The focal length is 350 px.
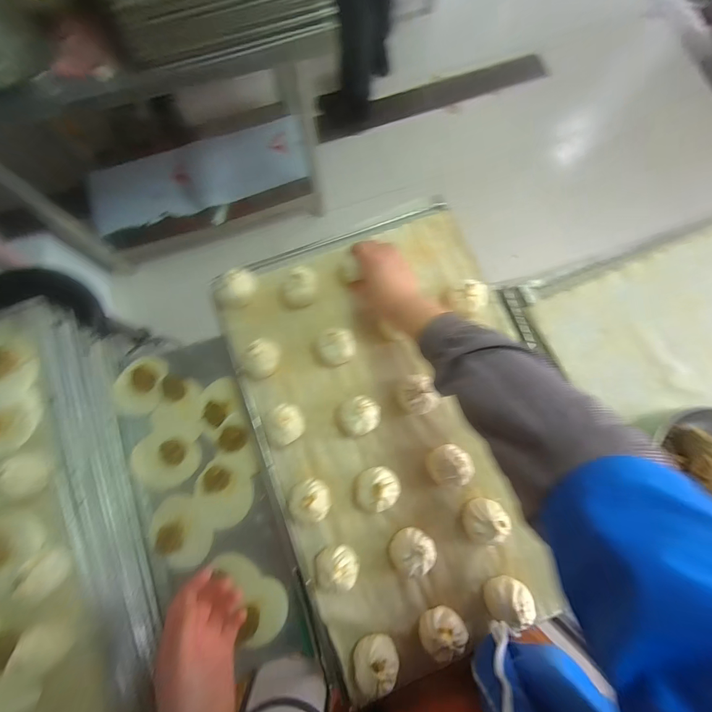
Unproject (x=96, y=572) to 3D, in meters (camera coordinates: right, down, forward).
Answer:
(-0.326, 0.272, 0.434)

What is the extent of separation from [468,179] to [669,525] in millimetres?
2186

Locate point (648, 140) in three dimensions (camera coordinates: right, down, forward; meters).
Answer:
(1.523, -1.124, 1.804)

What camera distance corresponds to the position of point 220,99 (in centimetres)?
148.6

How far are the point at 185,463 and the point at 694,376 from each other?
76.5cm

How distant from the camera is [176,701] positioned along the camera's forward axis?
29.8 cm

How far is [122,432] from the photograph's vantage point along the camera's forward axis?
545mm

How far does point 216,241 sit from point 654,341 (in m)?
1.47

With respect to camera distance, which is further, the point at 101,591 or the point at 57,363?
the point at 57,363

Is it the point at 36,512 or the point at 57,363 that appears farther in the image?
the point at 57,363

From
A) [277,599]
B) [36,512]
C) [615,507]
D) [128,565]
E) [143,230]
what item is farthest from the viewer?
[143,230]

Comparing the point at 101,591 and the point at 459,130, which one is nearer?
the point at 101,591

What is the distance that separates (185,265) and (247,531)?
3.979 ft

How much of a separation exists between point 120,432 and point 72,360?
5.04 inches

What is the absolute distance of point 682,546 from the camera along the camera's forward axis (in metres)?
0.16

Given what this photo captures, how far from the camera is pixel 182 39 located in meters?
0.70

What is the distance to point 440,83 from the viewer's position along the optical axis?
1.63m

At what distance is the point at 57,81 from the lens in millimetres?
697

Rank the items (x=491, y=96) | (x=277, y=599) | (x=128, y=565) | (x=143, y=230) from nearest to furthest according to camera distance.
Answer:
(x=128, y=565) < (x=277, y=599) < (x=143, y=230) < (x=491, y=96)

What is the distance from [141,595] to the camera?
1.545ft

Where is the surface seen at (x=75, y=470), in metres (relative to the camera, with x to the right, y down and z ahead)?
(-0.377, 0.153, 0.465)

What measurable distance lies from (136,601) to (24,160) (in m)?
1.10

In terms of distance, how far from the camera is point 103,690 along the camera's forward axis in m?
0.40
